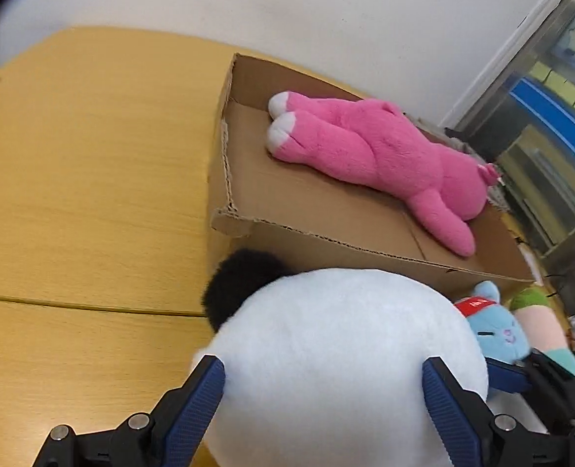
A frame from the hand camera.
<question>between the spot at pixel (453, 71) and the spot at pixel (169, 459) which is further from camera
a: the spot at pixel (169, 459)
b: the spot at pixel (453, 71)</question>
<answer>b: the spot at pixel (453, 71)</answer>
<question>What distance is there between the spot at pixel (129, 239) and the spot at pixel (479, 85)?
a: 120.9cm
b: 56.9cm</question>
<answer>a: 120.9cm</answer>
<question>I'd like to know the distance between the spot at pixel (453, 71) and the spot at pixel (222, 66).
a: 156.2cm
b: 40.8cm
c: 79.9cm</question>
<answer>c: 79.9cm</answer>
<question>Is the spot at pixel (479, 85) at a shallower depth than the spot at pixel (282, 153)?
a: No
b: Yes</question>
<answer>a: No</answer>
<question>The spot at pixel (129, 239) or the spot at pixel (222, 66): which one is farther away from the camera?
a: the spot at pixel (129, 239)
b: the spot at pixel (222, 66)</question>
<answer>b: the spot at pixel (222, 66)</answer>
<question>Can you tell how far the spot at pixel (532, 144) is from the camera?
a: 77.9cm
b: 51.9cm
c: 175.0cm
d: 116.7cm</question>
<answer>a: 77.9cm</answer>
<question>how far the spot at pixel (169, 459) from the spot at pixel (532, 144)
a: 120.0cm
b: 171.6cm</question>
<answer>a: 120.0cm</answer>
